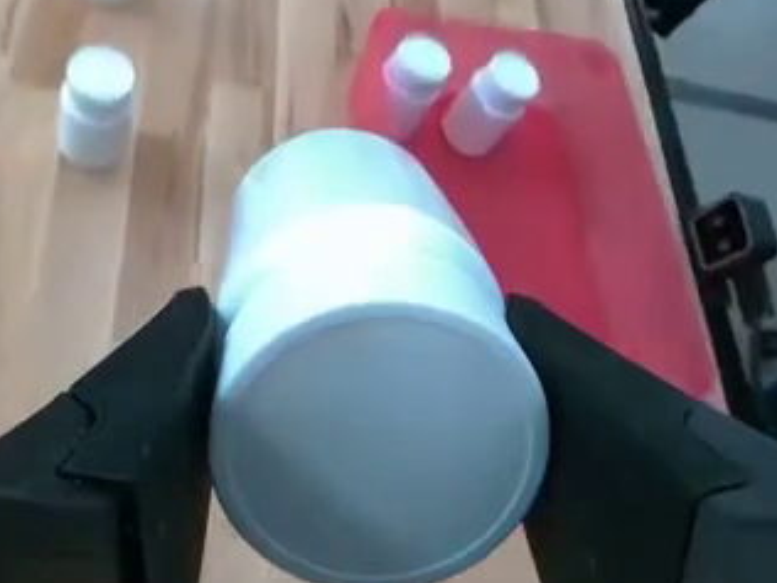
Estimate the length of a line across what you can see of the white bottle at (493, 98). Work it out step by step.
Real size ≈ 7.5 cm
Edges: (453, 143), (527, 61)
Size in pixels = √((527 - 453)² + (143 - 61)²) = 110 px
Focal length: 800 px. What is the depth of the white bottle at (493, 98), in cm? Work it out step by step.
Distance = focal length × real size / size in pixels = 800 × 7.5 / 110 = 54.5 cm
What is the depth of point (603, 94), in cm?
55.5
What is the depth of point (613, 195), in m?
0.545
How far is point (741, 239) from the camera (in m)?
0.543
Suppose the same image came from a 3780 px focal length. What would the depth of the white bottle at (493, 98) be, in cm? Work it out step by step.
Distance = focal length × real size / size in pixels = 3780 × 7.5 / 110 = 257.7 cm
